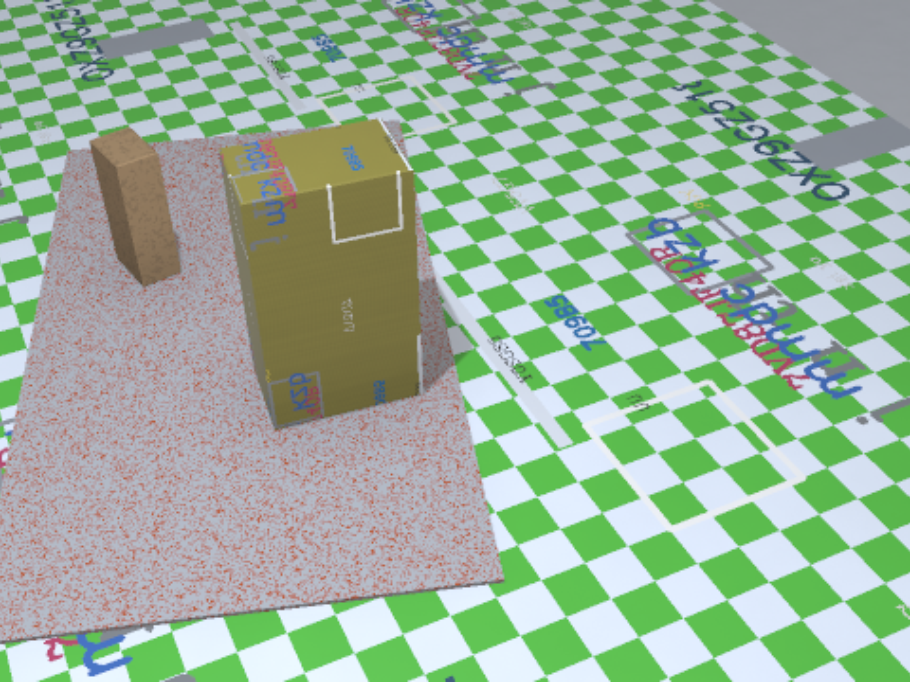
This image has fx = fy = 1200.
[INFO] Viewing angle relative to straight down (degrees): 50°
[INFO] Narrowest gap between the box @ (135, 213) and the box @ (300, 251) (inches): 3.8 inches
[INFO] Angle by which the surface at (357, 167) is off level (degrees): 0°
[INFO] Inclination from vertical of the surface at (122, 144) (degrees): 90°
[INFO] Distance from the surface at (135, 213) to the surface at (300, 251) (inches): 6.2 inches
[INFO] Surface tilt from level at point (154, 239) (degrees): 90°
